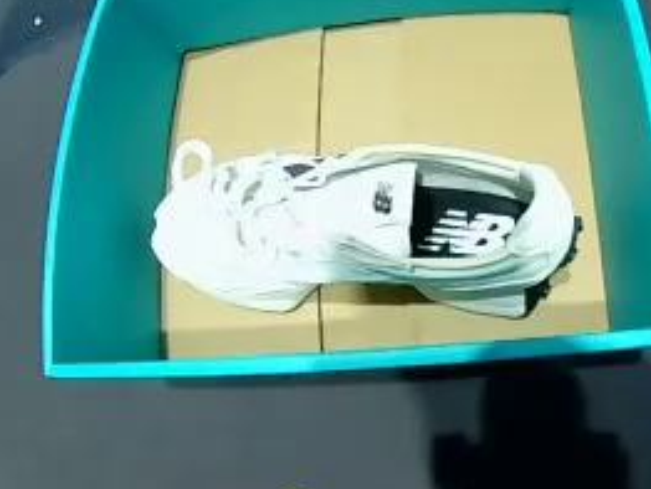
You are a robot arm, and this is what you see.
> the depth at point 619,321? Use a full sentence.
Point 619,321 has a depth from the camera of 30.2 cm.
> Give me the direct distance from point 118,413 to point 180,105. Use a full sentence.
A straight line from point 118,413 to point 180,105 would be 27.4 cm long.
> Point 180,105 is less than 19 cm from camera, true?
No.
